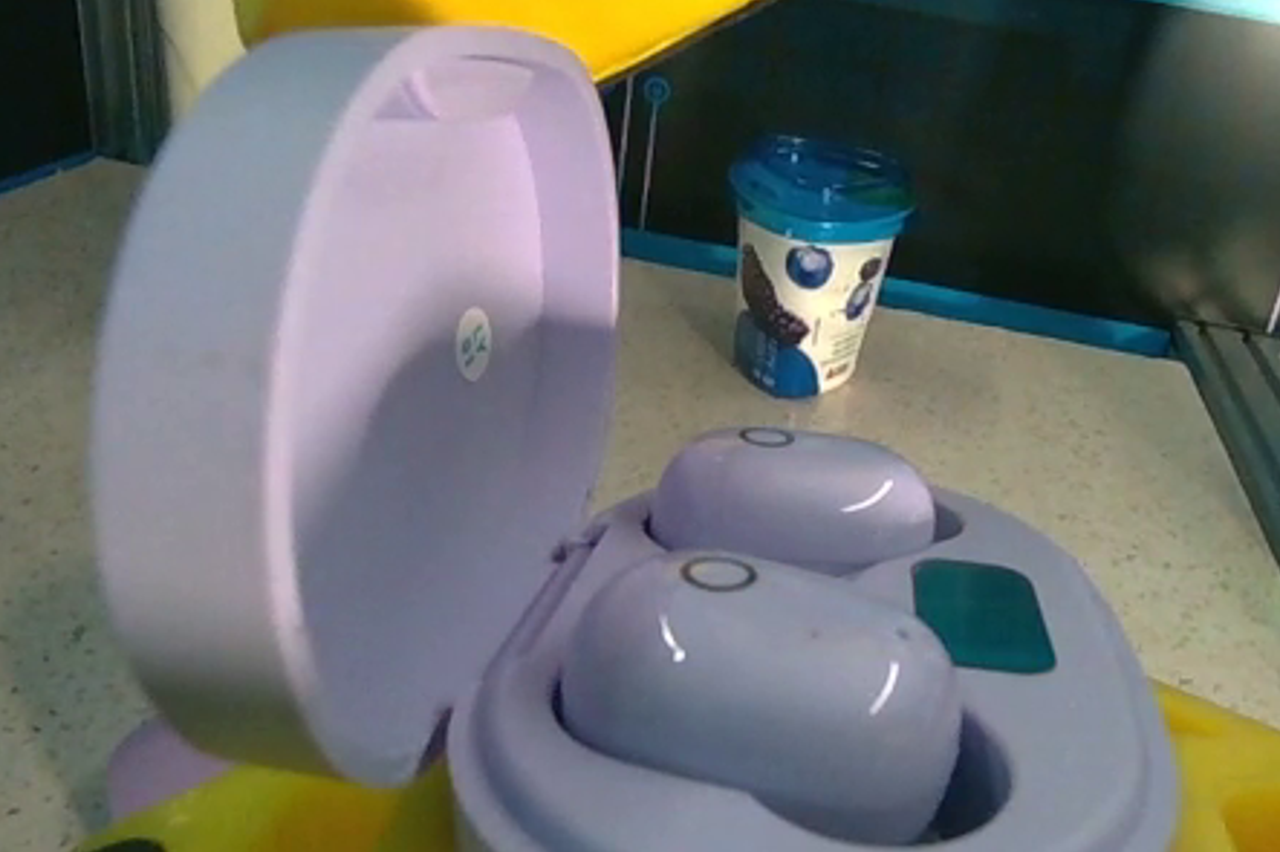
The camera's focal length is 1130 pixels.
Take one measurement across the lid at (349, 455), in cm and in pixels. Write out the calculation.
Physical span ≈ 3.6 cm
Opposite edges: (329, 772), (376, 29)
Apparent span = √((376 - 329)² + (772 - 29)²) = 744 px
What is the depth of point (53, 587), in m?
0.362
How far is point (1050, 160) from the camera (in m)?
0.717
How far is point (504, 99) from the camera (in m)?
0.076
